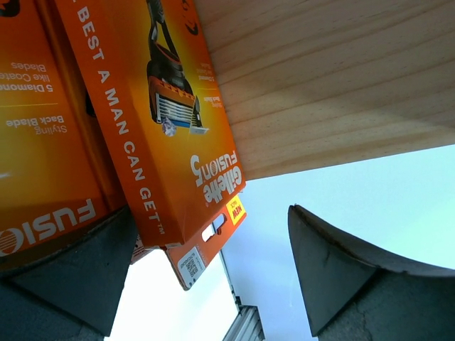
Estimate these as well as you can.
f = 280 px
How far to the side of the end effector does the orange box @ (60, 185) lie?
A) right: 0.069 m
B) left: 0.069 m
B
